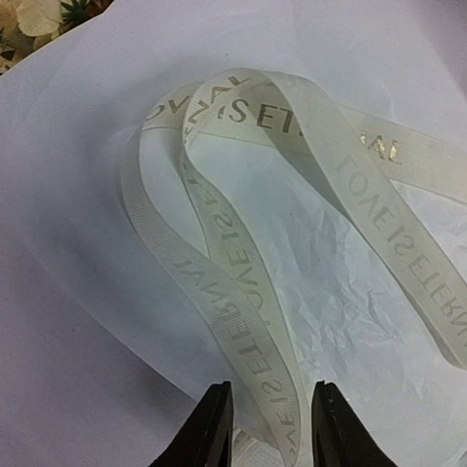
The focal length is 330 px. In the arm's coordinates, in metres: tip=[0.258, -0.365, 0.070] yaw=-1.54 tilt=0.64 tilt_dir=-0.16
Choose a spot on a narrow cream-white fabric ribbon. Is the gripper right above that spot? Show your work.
Narrow cream-white fabric ribbon: at (361, 151)
Where the gripper would land: (265, 368)
Error right in the image ≈ 0.036 m
Error up in the image ≈ 0.087 m
Image right, in the arm's axes = (cos(yaw), sin(yaw)) = (cos(-1.54), sin(-1.54)) = (0.031, -1.000)
Image up, in the arm's axes = (-sin(yaw), cos(yaw)) = (1.000, 0.031)
Move = error right · image right + error up · image up = 0.036 · (0.031, -1.000) + 0.087 · (1.000, 0.031) = (0.088, -0.033) m
Goal = tip + move = (0.258, -0.365) + (0.088, -0.033) = (0.346, -0.398) m
Length of the move = √(0.088² + (-0.033)²) = 0.094 m
Lined up (within 0.02 m)? 0.094 ≥ 0.02, so no
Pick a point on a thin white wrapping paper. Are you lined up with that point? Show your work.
Thin white wrapping paper: at (389, 73)
Where the gripper would land: (265, 368)
Error right in the image ≈ 0.050 m
Error up in the image ≈ 0.123 m
Image right, in the arm's axes = (cos(yaw), sin(yaw)) = (cos(-1.54), sin(-1.54)) = (0.031, -1.000)
Image up, in the arm's axes = (-sin(yaw), cos(yaw)) = (1.000, 0.031)
Move = error right · image right + error up · image up = 0.050 · (0.031, -1.000) + 0.123 · (1.000, 0.031) = (0.125, -0.046) m
Goal = tip + move = (0.258, -0.365) + (0.125, -0.046) = (0.383, -0.411) m
Length of the move = √(0.125² + (-0.046)²) = 0.133 m
Lined up (within 0.02 m)? 0.133 ≥ 0.02, so no
